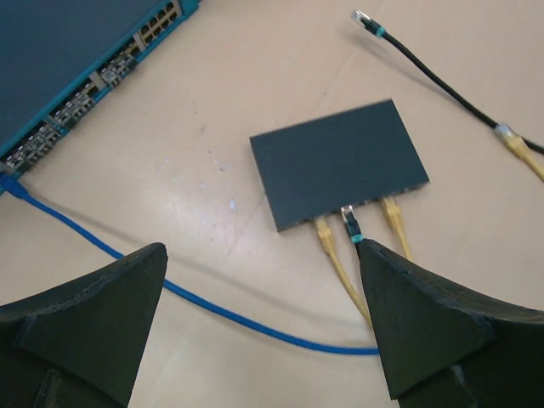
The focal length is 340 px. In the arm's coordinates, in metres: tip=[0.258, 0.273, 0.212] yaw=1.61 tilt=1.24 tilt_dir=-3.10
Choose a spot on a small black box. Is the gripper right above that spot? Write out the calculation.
Small black box: pixel (340, 162)
Spot straight below the gripper: (273, 295)
Gap right in the picture ≈ 0.069 m
Gap up in the picture ≈ 0.123 m
Picture right, in the arm's axes = (cos(yaw), sin(yaw)) = (cos(1.61), sin(1.61)) = (-0.039, 0.999)
Picture up, in the arm's axes = (-sin(yaw), cos(yaw)) = (-0.999, -0.039)
Move = gap right × picture right + gap up × picture up = 0.069 × (-0.039, 0.999) + 0.123 × (-0.999, -0.039) = (-0.126, 0.064) m
Target = tip + move = (0.258, 0.273) + (-0.126, 0.064) = (0.132, 0.337) m
Length of the move = √((-0.126)² + 0.064²) = 0.141 m
Lined up (within 0.02 m)? 0.141 ≥ 0.02, so no
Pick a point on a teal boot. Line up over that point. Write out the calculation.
Teal boot: pixel (350, 223)
Spot straight below the gripper: (273, 295)
Gap right in the picture ≈ 0.076 m
Gap up in the picture ≈ 0.064 m
Picture right, in the arm's axes = (cos(yaw), sin(yaw)) = (cos(1.61), sin(1.61)) = (-0.039, 0.999)
Picture up, in the arm's axes = (-sin(yaw), cos(yaw)) = (-0.999, -0.039)
Move = gap right × picture right + gap up × picture up = 0.076 × (-0.039, 0.999) + 0.064 × (-0.999, -0.039) = (-0.067, 0.073) m
Target = tip + move = (0.258, 0.273) + (-0.067, 0.073) = (0.191, 0.346) m
Length of the move = √((-0.067)² + 0.073²) = 0.099 m
Already lined up (within 0.02 m)? 0.099 ≥ 0.02, so no
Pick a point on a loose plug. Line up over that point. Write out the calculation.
Loose plug: pixel (364, 17)
Spot straight below the gripper: (273, 295)
Gap right in the picture ≈ 0.109 m
Gap up in the picture ≈ 0.300 m
Picture right, in the arm's axes = (cos(yaw), sin(yaw)) = (cos(1.61), sin(1.61)) = (-0.039, 0.999)
Picture up, in the arm's axes = (-sin(yaw), cos(yaw)) = (-0.999, -0.039)
Move = gap right × picture right + gap up × picture up = 0.109 × (-0.039, 0.999) + 0.300 × (-0.999, -0.039) = (-0.304, 0.097) m
Target = tip + move = (0.258, 0.273) + (-0.304, 0.097) = (-0.046, 0.370) m
Length of the move = √((-0.304)² + 0.097²) = 0.319 m
Already lined up (within 0.02 m)? 0.319 ≥ 0.02, so no
